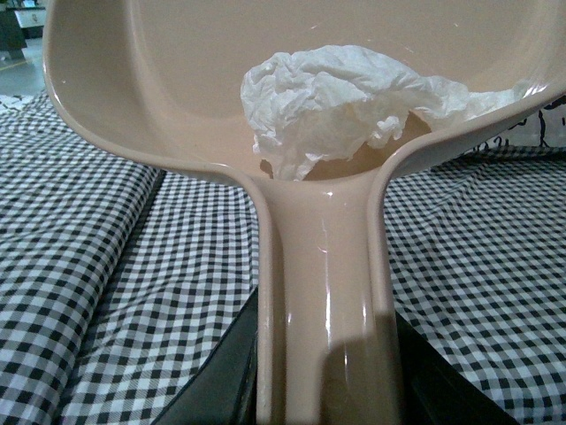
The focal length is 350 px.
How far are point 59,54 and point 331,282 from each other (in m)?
0.160

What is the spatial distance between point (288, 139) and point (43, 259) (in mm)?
423

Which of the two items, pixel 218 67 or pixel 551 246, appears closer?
pixel 218 67

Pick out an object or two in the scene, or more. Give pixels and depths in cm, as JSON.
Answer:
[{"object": "checked bedsheet", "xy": [88, 292], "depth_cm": 42.5}, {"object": "trash", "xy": [331, 102], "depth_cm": 12.3}, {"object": "pale pink dustpan", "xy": [176, 98], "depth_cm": 19.0}]

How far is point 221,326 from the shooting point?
0.439 metres

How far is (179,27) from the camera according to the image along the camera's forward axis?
0.635ft

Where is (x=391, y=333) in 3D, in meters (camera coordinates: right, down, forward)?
(0.022, 0.023, 0.071)

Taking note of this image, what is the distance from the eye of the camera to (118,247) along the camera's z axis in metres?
0.529

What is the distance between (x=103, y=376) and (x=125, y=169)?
414 mm

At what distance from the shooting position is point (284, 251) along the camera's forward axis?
0.285ft

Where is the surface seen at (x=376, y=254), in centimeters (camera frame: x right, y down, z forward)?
(2.0, 0.8, 7.5)

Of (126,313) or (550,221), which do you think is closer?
(126,313)

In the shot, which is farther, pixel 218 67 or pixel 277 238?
pixel 218 67

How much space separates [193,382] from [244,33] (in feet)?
0.578

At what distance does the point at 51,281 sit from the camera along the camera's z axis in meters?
0.402

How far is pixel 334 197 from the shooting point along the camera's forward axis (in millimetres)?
95

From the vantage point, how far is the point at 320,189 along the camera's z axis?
0.325 ft

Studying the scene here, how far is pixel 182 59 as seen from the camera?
0.192 meters
